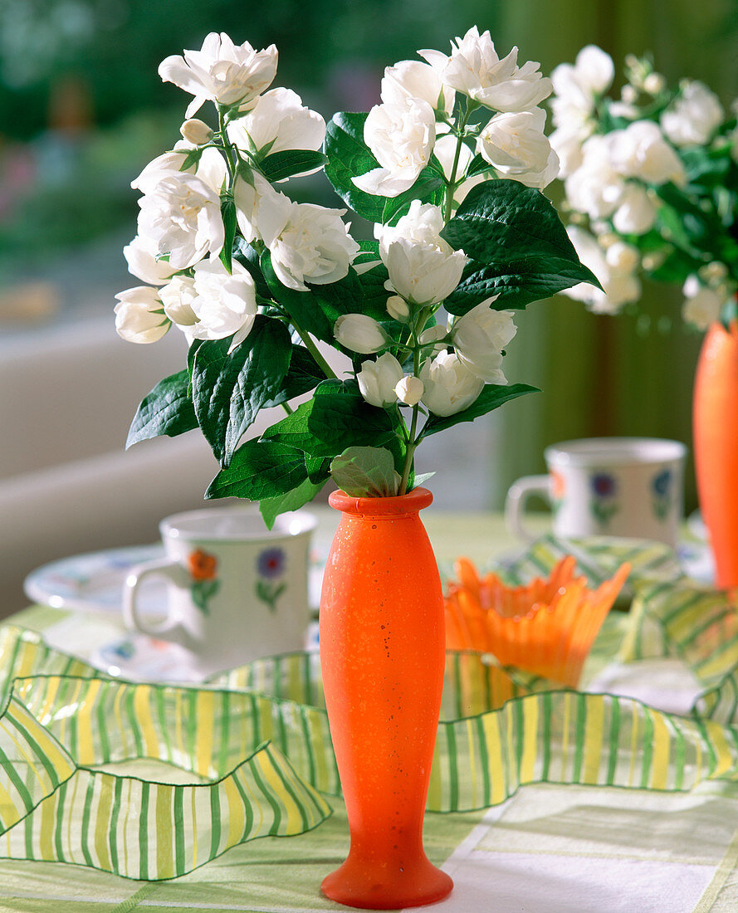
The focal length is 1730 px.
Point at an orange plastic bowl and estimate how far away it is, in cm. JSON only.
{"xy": [530, 617], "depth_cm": 98.9}
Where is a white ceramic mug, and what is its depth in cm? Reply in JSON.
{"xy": [227, 586], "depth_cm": 102.2}
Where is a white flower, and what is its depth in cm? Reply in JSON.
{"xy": [490, 74], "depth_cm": 72.8}
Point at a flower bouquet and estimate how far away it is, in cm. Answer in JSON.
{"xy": [353, 354], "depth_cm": 74.2}
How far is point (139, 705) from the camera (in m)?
0.94
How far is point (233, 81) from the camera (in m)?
0.70
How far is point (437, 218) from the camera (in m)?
0.73
